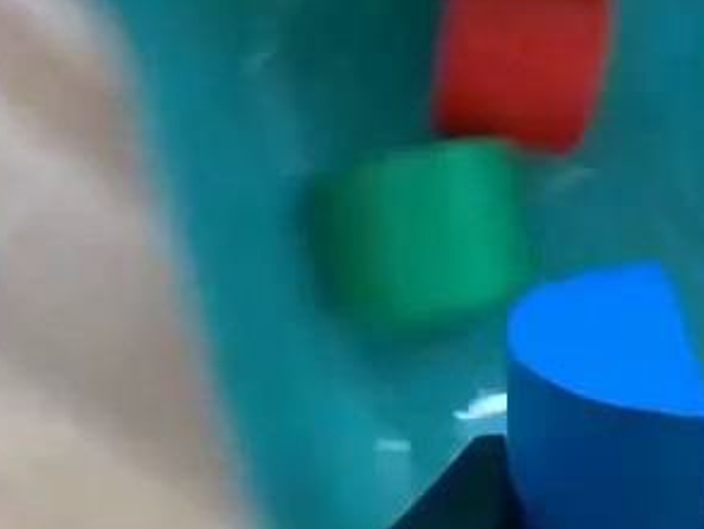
Query: How much distance separates the camera from the small blue rounded wooden block at (613, 477) in centimeters? Round it.
Result: 7 cm.
Query: Is it the surface at (452, 479) or the red block at (517, 44) that's closer to the camera?
Result: The surface at (452, 479).
Query: From the camera, how far is the green block at (419, 232) in centimeters? Round it.
Result: 16 cm.
Query: distance the small blue rounded wooden block at (613, 477) and the red block at (517, 44)
Use centimeters. Round it.
Result: 10 cm.
Query: Need the closer of the surface at (195, 32) and the surface at (613, 313) to the camera.
Result: The surface at (613, 313).
Query: From where this photo was taken, how far away is the surface at (3, 407) in centimeters? Round it.
Result: 18 cm.
Query: What's the distance to the surface at (443, 260) from the camera position in centimeters? Round it.
Result: 16 cm.
Query: distance the surface at (697, 128) and the surface at (443, 260)
Use centimeters. Round it.
Result: 7 cm.
